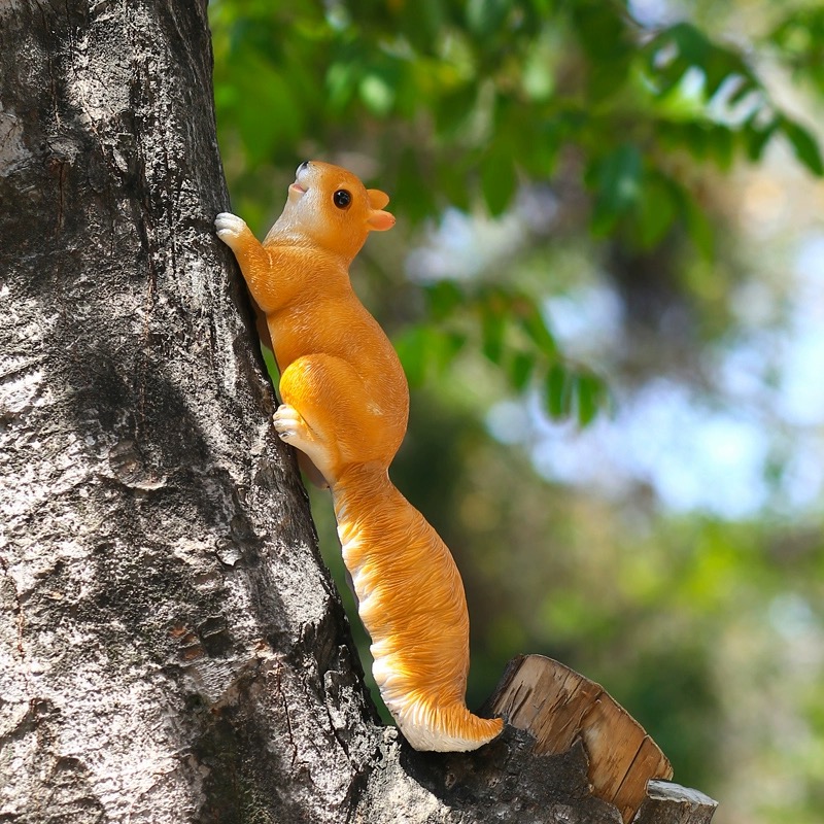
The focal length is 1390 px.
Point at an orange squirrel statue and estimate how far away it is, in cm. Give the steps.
Position in the image: (359, 449)
Edge pixels: (298, 169), (446, 750)
Span in the image = √((446 - 298)² + (750 - 169)²) = 600 px
True span ≈ 29.0 cm
Depth = focal length × true span / span in the image = 1390 × 29.0 / 600 = 67.2 cm
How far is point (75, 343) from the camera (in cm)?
64.8
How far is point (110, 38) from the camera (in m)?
0.674
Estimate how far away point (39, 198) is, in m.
0.650
